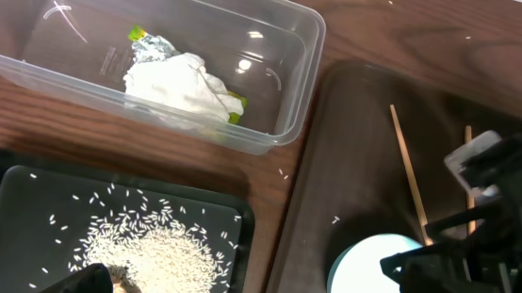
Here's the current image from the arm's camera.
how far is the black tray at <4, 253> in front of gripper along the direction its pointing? I'd say 16.1 centimetres.
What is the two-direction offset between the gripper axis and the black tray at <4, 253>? It's 24.9 centimetres to the left and 13.4 centimetres down in the gripper's frame.
